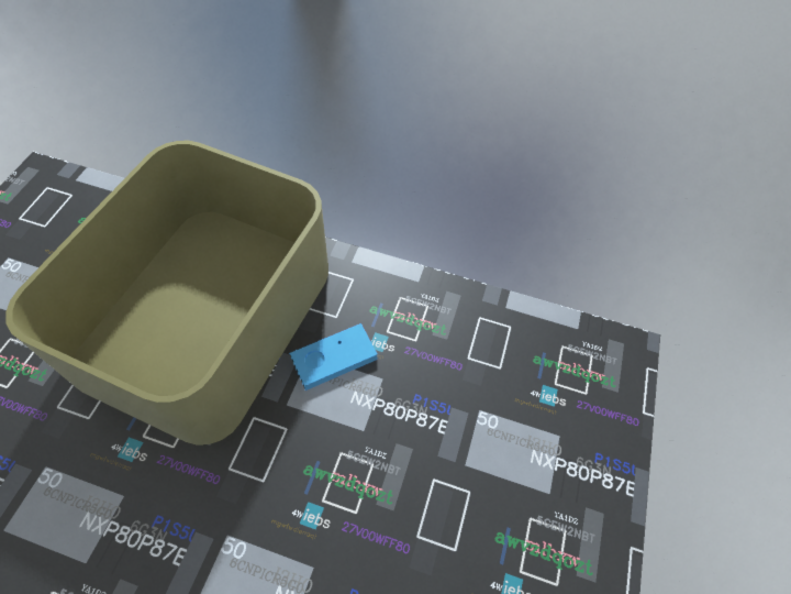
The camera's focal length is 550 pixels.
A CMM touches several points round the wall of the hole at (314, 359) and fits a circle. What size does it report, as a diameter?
approx. 2 centimetres
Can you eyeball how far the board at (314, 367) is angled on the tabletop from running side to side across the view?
approx. 27°
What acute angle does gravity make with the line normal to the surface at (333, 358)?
approx. 0°
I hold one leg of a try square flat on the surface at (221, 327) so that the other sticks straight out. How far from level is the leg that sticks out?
approx. 90°
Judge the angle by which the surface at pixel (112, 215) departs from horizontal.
approx. 90°
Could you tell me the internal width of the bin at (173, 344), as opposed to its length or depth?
approx. 21 centimetres
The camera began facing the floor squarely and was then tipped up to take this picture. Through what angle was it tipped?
approx. 32°
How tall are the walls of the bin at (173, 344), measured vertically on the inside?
approx. 12 centimetres
